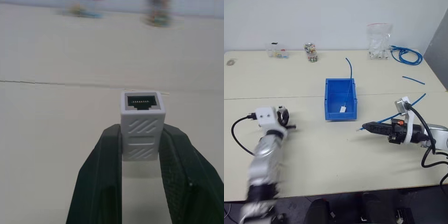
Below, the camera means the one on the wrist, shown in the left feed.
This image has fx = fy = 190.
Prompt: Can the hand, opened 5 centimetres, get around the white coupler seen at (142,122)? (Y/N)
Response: Y

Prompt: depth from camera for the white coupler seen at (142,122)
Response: 82 millimetres

